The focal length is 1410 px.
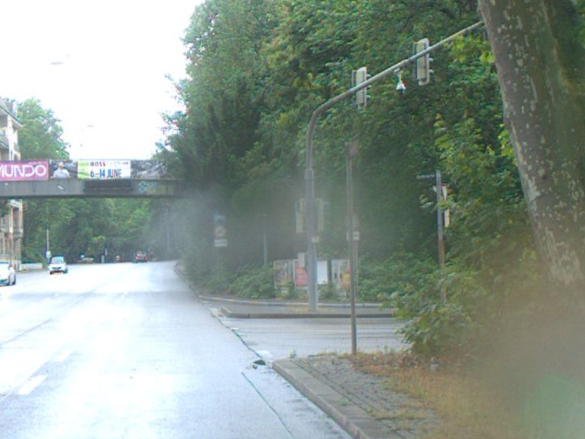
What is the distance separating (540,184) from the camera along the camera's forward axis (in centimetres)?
1983

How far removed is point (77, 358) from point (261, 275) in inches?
1251

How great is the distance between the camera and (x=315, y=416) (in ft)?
45.4

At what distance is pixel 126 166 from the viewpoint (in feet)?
234

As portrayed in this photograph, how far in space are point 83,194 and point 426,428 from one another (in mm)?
60443

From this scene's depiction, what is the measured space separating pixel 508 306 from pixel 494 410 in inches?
301

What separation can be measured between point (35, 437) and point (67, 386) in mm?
5349

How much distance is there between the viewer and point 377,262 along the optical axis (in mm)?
55797

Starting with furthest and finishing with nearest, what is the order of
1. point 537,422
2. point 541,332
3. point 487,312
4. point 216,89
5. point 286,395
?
point 216,89, point 487,312, point 541,332, point 286,395, point 537,422

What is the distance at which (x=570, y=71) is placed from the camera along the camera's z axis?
20.5m

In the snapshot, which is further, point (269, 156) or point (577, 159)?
point (269, 156)

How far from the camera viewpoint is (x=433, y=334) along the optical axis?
18442 millimetres

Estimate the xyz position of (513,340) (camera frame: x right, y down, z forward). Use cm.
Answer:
(292, 154, 1904)

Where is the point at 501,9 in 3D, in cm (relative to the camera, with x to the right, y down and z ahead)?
(292, -280, 2010)

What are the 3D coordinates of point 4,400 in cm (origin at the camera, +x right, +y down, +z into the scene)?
(-334, 200, 1608)

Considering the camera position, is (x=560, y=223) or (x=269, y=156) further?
(x=269, y=156)

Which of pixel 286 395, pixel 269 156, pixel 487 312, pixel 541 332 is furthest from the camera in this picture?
pixel 269 156

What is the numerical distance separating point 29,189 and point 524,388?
191ft

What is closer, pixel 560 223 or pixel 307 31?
pixel 560 223

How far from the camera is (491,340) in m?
18.9

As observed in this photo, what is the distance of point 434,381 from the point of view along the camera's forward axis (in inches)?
643

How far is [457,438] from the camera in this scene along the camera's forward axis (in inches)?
431

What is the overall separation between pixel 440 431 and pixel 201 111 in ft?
189
